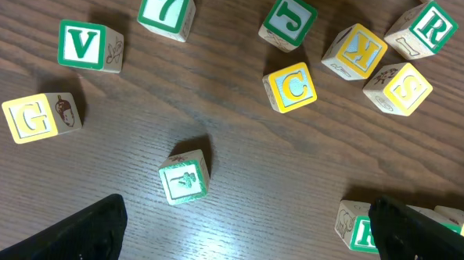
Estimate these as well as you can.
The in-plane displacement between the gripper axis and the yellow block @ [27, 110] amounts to 149 mm left and 2 mm up.
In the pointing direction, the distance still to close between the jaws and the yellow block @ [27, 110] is 87 mm.
